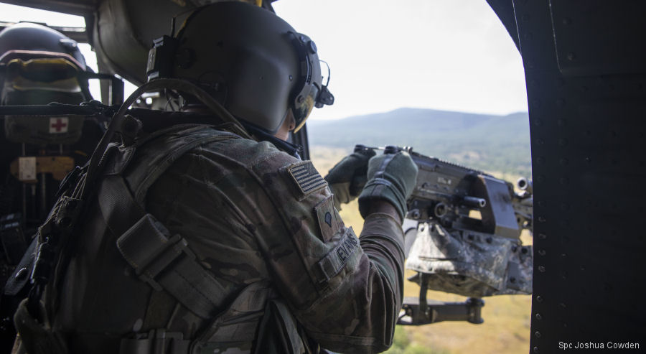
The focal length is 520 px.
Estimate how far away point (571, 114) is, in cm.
95.6
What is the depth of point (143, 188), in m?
0.874
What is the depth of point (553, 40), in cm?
93.6
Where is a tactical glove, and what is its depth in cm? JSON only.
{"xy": [389, 182], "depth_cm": 124.9}
